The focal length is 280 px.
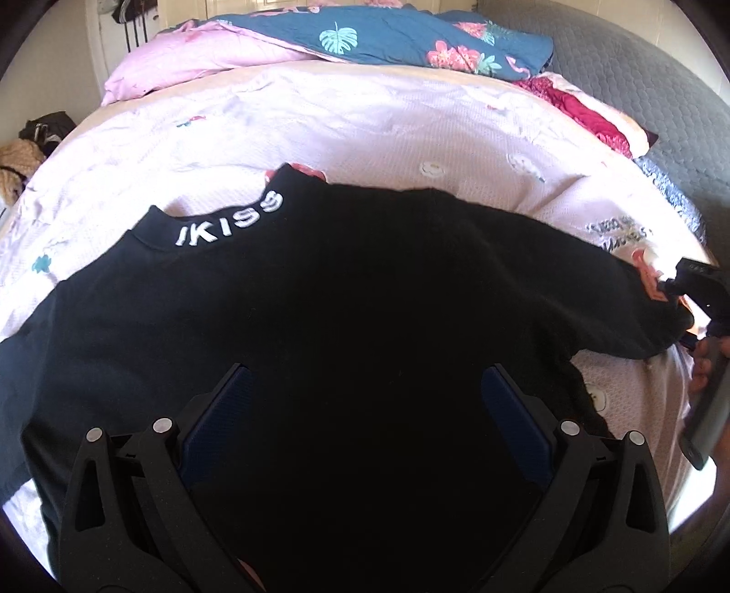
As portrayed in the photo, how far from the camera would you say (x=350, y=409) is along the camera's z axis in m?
0.13

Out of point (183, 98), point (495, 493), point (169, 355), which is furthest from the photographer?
point (183, 98)

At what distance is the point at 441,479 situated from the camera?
0.365 feet

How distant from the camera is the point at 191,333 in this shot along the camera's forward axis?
0.14 meters

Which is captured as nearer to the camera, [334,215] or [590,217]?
[334,215]

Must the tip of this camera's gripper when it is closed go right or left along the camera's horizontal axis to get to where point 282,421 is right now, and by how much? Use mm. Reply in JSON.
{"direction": "left", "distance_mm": 40}

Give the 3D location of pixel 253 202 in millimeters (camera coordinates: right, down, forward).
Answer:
(-93, -74, 216)

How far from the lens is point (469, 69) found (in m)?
0.69

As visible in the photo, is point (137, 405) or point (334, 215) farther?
point (334, 215)

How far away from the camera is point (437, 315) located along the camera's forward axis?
161 millimetres

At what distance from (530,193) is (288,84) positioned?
44.6cm

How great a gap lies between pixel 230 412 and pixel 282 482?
0.05m

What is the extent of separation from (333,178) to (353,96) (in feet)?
0.79

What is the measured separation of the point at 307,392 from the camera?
0.13m

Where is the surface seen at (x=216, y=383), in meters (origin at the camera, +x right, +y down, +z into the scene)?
(-0.079, 0.050, 0.130)

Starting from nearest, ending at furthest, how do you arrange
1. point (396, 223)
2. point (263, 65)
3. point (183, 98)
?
point (396, 223)
point (183, 98)
point (263, 65)

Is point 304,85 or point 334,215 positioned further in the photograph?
point 304,85

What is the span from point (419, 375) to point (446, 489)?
63 millimetres

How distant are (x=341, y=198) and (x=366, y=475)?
0.19m

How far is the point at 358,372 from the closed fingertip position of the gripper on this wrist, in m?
0.01

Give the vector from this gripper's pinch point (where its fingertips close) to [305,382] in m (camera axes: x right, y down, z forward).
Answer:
(-0.030, 0.012, 0.006)

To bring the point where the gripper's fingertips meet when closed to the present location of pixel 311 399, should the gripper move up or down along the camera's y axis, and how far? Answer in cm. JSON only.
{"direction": "down", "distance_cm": 2.0}

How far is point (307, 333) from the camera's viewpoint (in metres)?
0.15

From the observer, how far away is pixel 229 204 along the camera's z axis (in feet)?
0.72

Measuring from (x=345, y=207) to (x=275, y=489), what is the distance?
0.19m

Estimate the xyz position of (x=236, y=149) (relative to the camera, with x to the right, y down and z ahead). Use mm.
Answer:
(-147, -161, 269)

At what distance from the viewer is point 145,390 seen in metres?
0.12
